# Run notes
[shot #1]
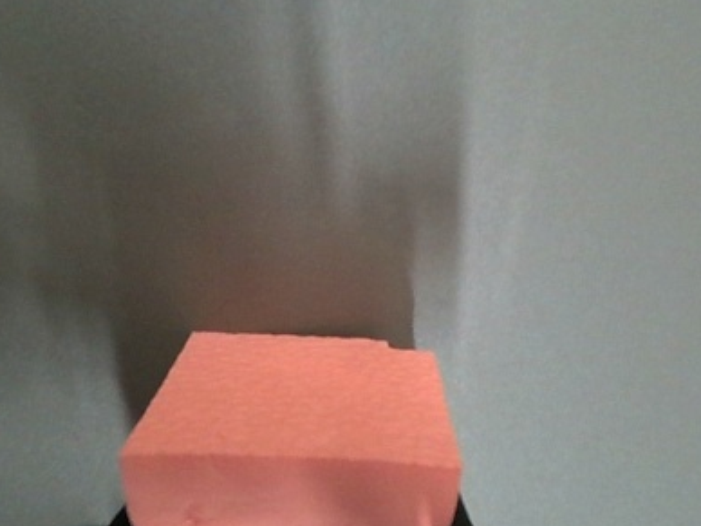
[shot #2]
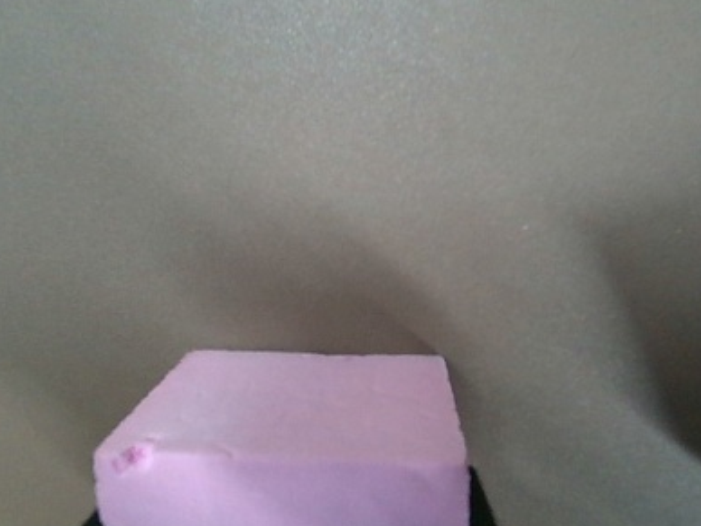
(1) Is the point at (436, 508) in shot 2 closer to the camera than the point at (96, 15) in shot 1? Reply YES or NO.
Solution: YES
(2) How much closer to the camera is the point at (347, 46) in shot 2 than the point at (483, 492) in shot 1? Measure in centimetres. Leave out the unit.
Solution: 3.7
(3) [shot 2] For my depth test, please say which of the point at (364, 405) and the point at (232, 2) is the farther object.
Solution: point at (232, 2)
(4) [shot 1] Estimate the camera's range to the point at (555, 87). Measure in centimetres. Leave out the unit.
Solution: 16.3
